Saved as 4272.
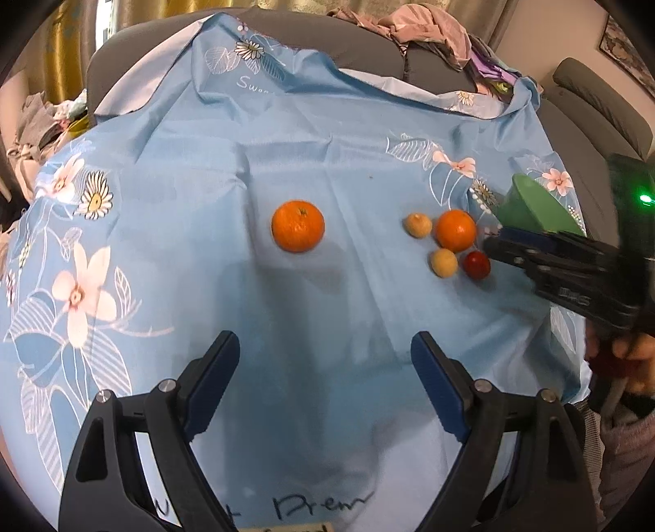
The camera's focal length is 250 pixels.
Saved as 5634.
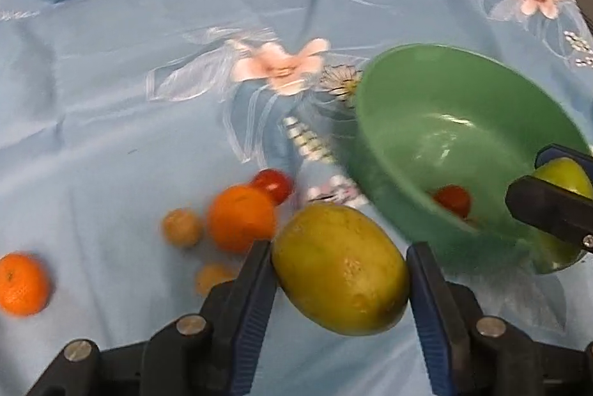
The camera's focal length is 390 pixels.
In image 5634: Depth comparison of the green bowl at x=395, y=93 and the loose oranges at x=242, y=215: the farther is the green bowl.
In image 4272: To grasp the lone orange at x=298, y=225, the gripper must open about 42 mm.
